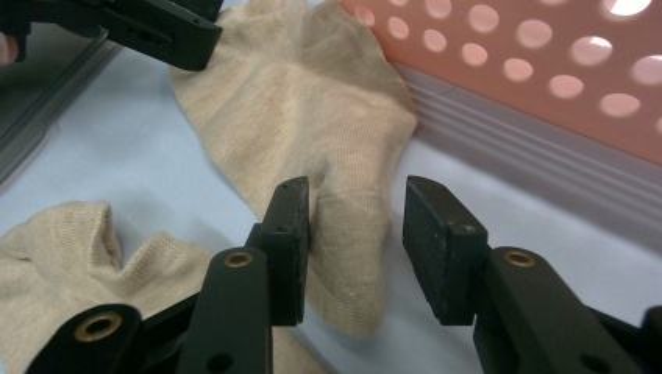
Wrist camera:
> does the camera sit more than 4 cm from the spot at pixel (363, 299)
Write 1 for yes and 0 for no.
1
> How far back from the lens is the spot at pixel (275, 25)? Tell me briefly.
15.6 cm, roughly.
> Estimate depth: the spot at pixel (327, 66). Tell me briefly.
Close to 13.9 cm.
> Estimate depth: the spot at pixel (628, 103). Tell me briefly.
Roughly 9.8 cm.
> Give the depth of the spot at pixel (33, 200) relative to the camera. Tell me briefly.
Roughly 16.0 cm.
> Depth to the spot at pixel (620, 208), please. Tell me briefly.
The spot at pixel (620, 208) sits about 11.2 cm away.
> Straight-line distance, the spot at pixel (155, 67) to the spot at pixel (33, 200)? Tell me briefly.
Somewhere around 8.7 cm.
> how far is it the spot at pixel (275, 25) to the spot at pixel (620, 208)
Tell me briefly.
About 15.3 cm.
